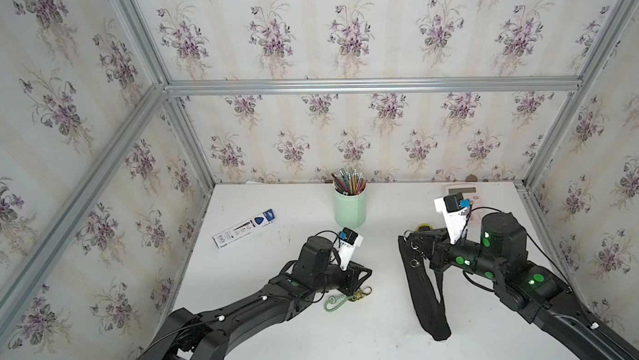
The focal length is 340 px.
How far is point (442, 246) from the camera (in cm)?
61.3
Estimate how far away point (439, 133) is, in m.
1.128
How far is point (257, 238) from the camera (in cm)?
108.0
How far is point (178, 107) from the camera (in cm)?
100.7
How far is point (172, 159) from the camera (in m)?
1.046
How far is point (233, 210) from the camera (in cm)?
114.2
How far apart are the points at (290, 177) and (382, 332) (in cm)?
66.6
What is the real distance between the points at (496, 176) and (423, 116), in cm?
39.8
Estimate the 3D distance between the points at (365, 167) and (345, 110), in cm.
23.7
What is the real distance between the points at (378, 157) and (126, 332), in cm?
89.0
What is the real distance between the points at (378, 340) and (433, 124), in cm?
68.9
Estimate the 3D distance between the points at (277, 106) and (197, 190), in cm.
44.0
